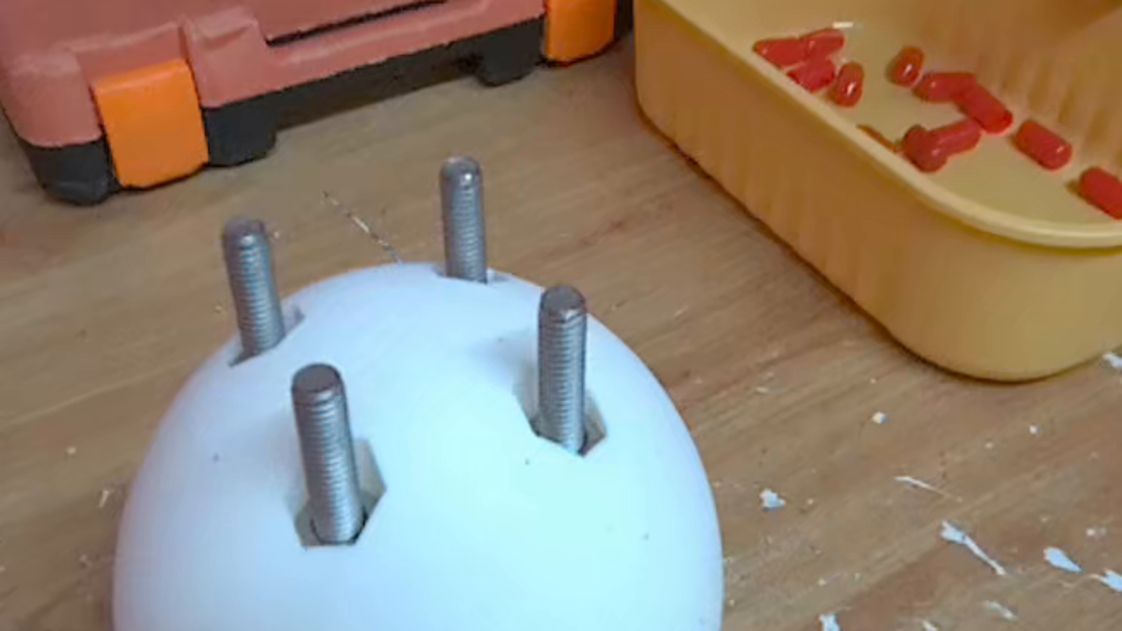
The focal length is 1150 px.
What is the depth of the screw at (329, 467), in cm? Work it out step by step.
Real size ≈ 2.8 cm
Edges: (314, 366), (341, 544)
Apparent size = √((341 - 314)² + (544 - 366)²) = 180 px
Distance from the camera = focal length × real size / apparent size = 1150 × 2.8 / 180 = 17.9 cm
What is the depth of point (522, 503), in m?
0.181
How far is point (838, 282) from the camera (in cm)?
38.9
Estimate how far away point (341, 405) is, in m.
0.165
